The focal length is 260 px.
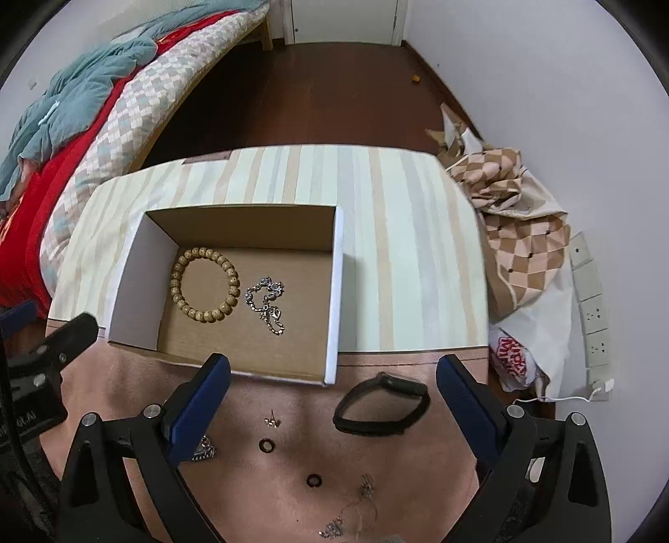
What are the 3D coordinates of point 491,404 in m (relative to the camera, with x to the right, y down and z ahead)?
(0.052, 0.040, 0.066)

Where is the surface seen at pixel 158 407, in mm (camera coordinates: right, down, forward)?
(-56, 40, 62)

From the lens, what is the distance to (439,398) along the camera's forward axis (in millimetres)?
193

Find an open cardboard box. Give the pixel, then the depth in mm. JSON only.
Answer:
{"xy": [335, 291], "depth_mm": 152}

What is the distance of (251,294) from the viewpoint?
221 millimetres

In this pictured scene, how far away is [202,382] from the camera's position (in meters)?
0.077

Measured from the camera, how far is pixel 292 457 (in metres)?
0.177

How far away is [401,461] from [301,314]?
0.157m

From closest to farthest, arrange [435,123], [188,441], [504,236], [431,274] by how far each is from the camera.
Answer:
[188,441]
[431,274]
[504,236]
[435,123]

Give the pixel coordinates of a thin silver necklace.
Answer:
(367, 487)

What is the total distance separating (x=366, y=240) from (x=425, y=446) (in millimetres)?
197

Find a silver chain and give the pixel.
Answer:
(266,304)

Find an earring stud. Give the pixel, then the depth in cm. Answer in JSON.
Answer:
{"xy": [273, 420], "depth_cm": 18.7}

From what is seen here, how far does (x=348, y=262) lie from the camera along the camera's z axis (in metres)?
0.234

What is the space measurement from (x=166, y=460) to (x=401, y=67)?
1.904 metres

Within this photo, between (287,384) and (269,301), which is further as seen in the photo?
(269,301)

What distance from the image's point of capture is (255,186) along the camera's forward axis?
0.264m

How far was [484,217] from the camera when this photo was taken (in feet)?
1.906

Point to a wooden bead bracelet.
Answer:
(205, 282)

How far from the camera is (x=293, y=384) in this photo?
19.8 centimetres

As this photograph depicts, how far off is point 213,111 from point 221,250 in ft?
4.040

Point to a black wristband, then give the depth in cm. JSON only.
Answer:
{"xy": [381, 404], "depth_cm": 19.3}

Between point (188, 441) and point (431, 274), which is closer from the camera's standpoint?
point (188, 441)
